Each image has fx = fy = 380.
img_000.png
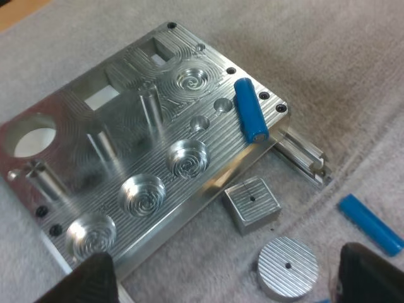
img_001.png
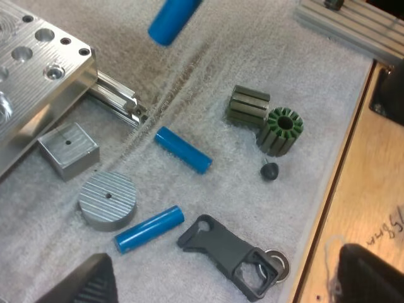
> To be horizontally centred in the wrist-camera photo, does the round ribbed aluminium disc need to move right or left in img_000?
left
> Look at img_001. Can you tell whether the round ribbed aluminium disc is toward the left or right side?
left
